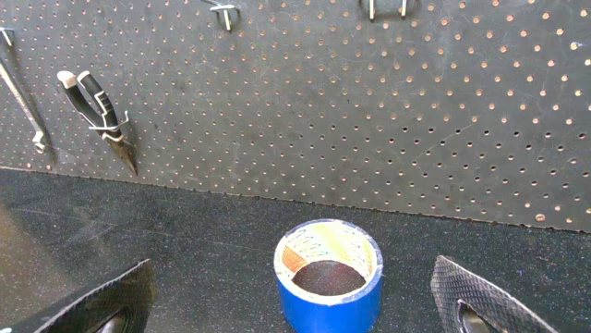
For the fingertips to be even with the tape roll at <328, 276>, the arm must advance 13.7 cm.
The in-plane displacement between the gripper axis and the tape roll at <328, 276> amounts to 3.0 cm to the right and 15.6 cm down.
